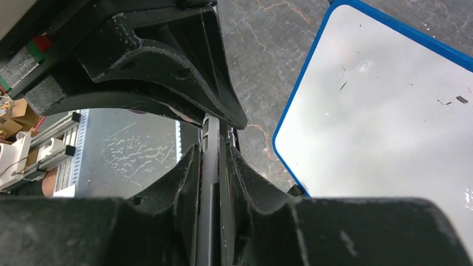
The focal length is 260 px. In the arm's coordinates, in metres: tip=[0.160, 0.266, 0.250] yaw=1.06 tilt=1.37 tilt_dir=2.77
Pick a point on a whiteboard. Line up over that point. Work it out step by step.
Whiteboard: pixel (372, 139)
Where the gripper would land: (212, 151)
Gap right in the picture ≈ 0.078 m
Gap up in the picture ≈ 0.036 m
Picture right, in the arm's axes = (cos(yaw), sin(yaw)) = (cos(1.06), sin(1.06)) = (0.489, 0.872)
Picture up, in the arm's axes = (-sin(yaw), cos(yaw)) = (-0.872, 0.489)
Move = gap right × picture right + gap up × picture up = 0.078 × (0.489, 0.872) + 0.036 × (-0.872, 0.489) = (0.007, 0.086) m
Goal = tip + move = (0.160, 0.266) + (0.007, 0.086) = (0.167, 0.352) m
Distance to move = √(0.007² + 0.086²) = 0.086 m
Lined up already (within 0.02 m)? 0.086 ≥ 0.02, so no
